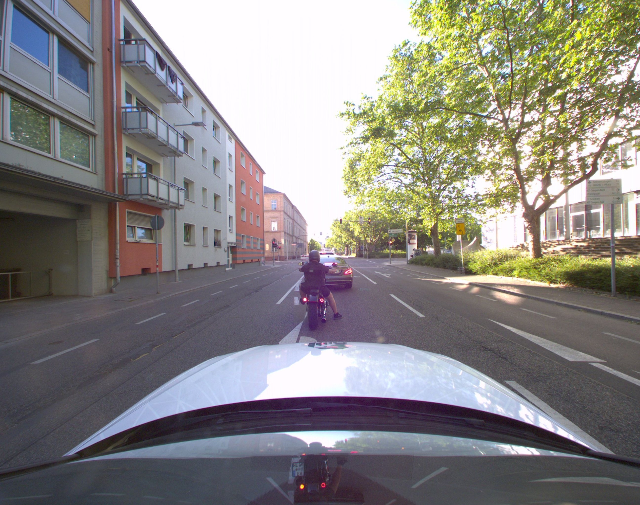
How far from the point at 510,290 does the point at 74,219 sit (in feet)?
53.6

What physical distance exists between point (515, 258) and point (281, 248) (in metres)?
40.4

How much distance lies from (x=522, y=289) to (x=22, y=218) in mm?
19005

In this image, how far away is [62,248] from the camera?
9.06m

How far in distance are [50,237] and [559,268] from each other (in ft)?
64.6

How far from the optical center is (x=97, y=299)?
335 inches

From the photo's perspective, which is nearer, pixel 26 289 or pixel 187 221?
pixel 26 289

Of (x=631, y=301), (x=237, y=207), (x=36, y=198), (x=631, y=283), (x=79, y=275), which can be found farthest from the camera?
(x=237, y=207)

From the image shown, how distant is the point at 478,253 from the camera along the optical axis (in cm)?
1513

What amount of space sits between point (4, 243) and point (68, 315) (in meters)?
6.09

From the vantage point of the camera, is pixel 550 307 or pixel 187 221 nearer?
pixel 550 307

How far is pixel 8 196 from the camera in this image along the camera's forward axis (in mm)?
6976

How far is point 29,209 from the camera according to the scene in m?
7.44

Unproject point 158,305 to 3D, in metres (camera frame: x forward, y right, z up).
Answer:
(7.89, -5.46, -1.77)

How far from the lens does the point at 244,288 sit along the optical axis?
10921 mm

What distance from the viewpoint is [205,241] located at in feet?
55.7

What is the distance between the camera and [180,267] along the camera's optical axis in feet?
45.4

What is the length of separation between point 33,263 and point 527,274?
65.9 ft

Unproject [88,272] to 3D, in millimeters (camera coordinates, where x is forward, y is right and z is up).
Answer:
(8905, -8790, -794)

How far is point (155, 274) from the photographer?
12.1 metres

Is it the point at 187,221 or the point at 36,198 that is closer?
the point at 36,198

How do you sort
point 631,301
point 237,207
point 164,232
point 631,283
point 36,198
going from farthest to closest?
1. point 237,207
2. point 164,232
3. point 36,198
4. point 631,283
5. point 631,301

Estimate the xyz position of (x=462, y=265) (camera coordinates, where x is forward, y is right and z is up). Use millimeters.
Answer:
(15693, 9020, -906)
